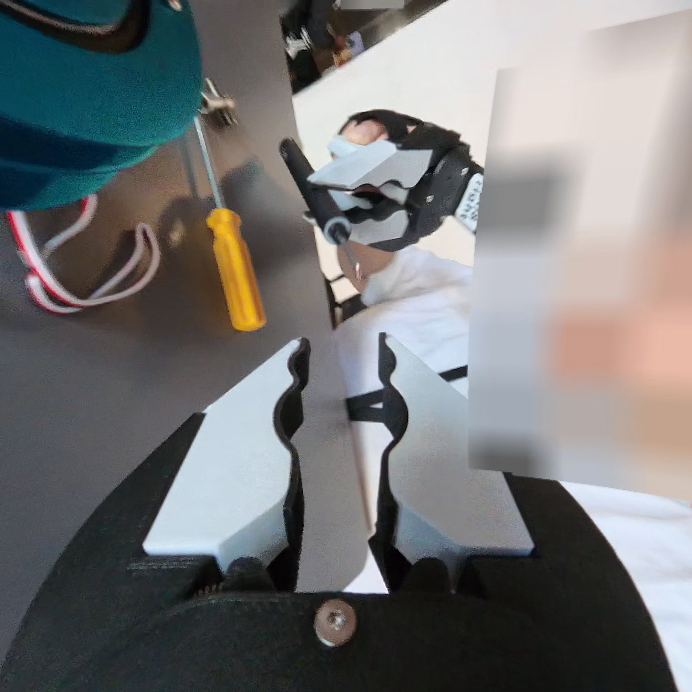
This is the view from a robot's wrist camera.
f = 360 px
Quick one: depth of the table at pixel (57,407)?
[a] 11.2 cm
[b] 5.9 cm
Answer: a
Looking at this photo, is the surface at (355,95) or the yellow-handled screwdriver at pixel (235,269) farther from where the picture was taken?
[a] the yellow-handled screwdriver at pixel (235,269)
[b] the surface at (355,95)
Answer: b
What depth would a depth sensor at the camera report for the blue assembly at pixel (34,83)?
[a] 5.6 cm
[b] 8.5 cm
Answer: a
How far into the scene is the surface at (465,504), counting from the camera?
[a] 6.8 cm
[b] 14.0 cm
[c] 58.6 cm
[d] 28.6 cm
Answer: a
